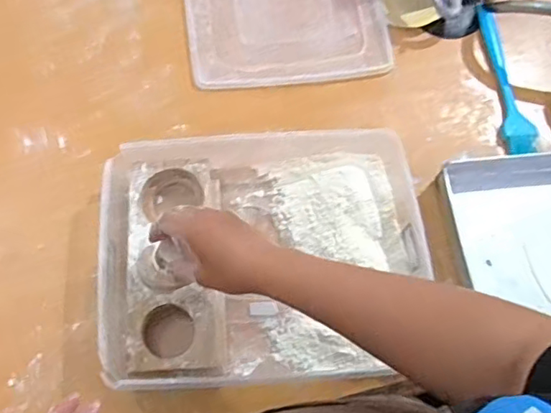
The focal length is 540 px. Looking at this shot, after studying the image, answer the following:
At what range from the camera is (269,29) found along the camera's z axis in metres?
0.768

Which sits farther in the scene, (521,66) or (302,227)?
(521,66)

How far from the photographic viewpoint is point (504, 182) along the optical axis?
28.51 inches

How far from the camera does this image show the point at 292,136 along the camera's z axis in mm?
683

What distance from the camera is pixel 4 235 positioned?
0.626 m

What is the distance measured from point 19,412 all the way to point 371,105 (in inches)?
22.38

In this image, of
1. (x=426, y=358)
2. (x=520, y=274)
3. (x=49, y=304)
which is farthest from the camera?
(x=520, y=274)

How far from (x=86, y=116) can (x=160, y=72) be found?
12.0cm

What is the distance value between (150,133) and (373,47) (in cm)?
32.8

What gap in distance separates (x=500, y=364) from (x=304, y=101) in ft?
1.492

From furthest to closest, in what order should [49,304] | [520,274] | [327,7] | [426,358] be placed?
[327,7] → [520,274] → [49,304] → [426,358]

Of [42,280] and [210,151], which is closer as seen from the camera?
[42,280]

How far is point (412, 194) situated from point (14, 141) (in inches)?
19.82

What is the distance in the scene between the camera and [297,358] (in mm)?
603

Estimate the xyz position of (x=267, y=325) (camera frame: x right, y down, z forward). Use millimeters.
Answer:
(-11, 134, 611)

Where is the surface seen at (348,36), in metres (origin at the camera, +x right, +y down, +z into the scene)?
(0.097, -0.234, 0.758)

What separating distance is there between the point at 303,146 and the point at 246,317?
0.225 metres

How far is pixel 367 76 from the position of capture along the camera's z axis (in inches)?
29.06

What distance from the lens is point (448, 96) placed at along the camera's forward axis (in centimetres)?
74.5

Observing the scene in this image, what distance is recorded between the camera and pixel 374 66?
74.5 centimetres

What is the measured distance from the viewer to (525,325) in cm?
37.1

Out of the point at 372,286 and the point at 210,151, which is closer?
the point at 372,286

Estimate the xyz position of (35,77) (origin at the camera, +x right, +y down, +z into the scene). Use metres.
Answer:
(-0.329, -0.178, 0.701)
